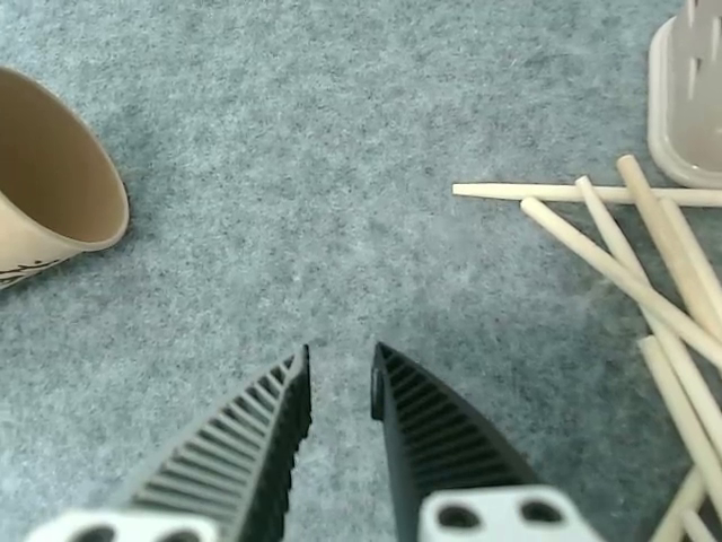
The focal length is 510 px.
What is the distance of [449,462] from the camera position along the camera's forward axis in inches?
3.69

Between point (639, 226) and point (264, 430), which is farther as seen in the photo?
point (639, 226)

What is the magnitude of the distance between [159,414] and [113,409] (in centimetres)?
1.9

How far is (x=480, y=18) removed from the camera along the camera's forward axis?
199mm

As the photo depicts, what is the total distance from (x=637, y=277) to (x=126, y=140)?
200 mm

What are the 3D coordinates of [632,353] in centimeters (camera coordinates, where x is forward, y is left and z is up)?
(15.5, -8.5, -2.6)

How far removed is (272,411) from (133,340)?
4.41 inches

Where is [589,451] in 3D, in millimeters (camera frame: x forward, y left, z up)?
(153, -71, -54)

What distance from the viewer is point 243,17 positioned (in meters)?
0.221

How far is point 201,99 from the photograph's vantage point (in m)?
0.216

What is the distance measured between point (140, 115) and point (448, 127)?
0.131m

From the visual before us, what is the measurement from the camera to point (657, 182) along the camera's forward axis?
0.546 feet

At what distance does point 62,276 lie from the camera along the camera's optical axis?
207 millimetres

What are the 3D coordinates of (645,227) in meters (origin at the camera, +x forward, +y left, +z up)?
(0.159, -0.091, 0.013)

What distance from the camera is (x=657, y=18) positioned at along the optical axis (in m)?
0.185

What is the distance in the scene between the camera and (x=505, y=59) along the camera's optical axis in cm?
19.2

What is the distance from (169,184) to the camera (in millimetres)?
208

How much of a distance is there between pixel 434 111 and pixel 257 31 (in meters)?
0.086

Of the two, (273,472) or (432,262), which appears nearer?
(273,472)

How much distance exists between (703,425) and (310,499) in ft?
0.376

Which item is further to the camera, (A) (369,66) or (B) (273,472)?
(A) (369,66)
